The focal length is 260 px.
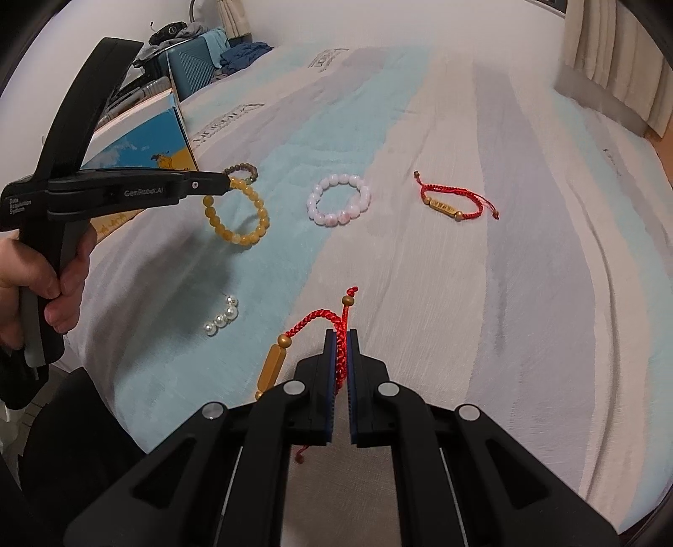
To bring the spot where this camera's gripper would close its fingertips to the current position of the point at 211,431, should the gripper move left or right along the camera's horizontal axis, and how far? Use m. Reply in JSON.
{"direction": "left", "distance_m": 0.038}

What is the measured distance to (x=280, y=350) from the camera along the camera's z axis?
0.134 m

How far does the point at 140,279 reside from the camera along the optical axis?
0.225 m

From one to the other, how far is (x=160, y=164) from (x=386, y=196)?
1.000ft

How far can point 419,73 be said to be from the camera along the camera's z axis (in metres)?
0.603

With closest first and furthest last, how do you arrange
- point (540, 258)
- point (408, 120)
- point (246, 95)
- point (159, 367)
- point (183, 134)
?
1. point (159, 367)
2. point (540, 258)
3. point (183, 134)
4. point (408, 120)
5. point (246, 95)

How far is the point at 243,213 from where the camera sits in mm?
268

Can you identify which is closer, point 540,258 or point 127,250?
point 540,258

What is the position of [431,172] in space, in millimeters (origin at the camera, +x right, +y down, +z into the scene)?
(111, -127, 295)

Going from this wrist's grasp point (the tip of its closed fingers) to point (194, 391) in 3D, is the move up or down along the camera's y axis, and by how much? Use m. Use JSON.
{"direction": "down", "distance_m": 0.055}

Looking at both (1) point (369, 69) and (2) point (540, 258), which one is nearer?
(2) point (540, 258)

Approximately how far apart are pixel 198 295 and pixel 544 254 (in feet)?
1.143

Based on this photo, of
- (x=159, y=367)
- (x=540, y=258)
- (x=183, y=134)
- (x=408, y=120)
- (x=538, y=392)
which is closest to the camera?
(x=538, y=392)

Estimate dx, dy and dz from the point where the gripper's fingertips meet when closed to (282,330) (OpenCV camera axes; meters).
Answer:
(-0.048, 0.007, 0.062)

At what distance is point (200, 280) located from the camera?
0.727ft

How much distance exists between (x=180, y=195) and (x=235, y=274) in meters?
0.106

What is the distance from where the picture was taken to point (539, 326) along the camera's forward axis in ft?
0.569

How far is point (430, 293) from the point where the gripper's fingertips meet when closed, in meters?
0.100

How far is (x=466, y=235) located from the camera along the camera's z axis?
229mm

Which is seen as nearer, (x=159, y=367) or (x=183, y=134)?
(x=159, y=367)

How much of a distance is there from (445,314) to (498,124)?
49.0 cm

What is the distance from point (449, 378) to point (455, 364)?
1.2 cm

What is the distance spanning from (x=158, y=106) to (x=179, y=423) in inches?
21.66

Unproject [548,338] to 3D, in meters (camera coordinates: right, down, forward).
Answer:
(0.176, 0.055, 0.166)

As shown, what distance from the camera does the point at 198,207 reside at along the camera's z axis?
28.1cm

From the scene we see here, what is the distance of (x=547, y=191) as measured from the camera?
27.8cm

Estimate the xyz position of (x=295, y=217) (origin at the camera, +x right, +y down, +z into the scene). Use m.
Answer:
(-0.048, -0.057, 0.256)
